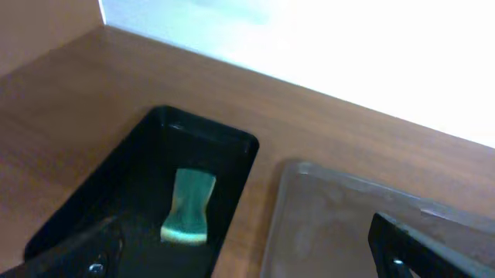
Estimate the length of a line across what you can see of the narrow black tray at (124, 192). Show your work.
Actual size: about 18.7 cm
Edges: (87, 178), (226, 230)
Apparent size = sqrt((226 - 87)^2 + (230 - 178)^2) = 148 px
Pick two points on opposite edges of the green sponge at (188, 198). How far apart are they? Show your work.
Actual size: about 9.5 cm
Edges: (182, 243), (193, 170)
Apparent size = sqrt((193 - 182)^2 + (243 - 170)^2) = 74 px
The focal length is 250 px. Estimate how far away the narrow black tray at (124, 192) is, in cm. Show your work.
Depth = focal length * actual size / apparent size = 250 * 18.7 / 148 = 31.6 cm
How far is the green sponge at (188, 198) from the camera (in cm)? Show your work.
Depth = focal length * actual size / apparent size = 250 * 9.5 / 74 = 32.1 cm
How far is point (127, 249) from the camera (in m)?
0.30
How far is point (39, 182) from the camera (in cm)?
33.4
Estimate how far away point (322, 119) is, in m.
0.53
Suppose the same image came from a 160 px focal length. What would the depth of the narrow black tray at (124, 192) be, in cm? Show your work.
Depth = focal length * actual size / apparent size = 160 * 18.7 / 148 = 20.2 cm
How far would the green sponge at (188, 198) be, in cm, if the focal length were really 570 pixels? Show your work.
Depth = focal length * actual size / apparent size = 570 * 9.5 / 74 = 73.2 cm
